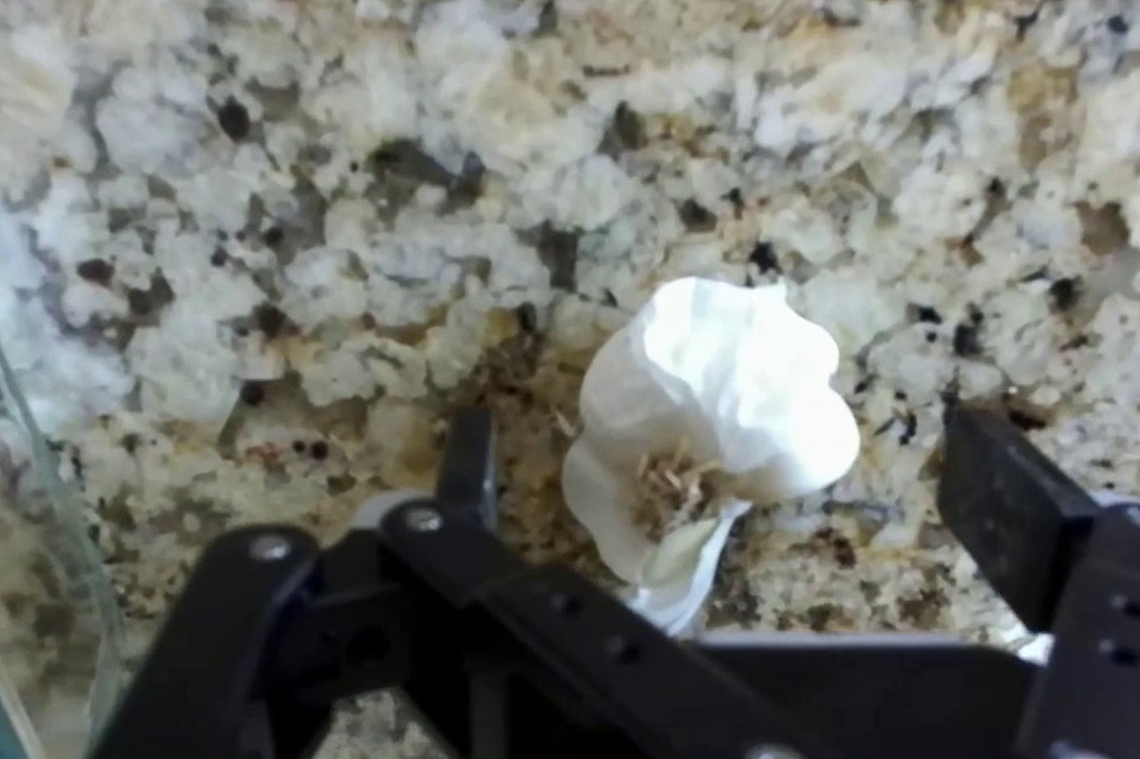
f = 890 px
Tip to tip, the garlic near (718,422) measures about 0.053m.
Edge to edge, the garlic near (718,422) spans 0.037m.
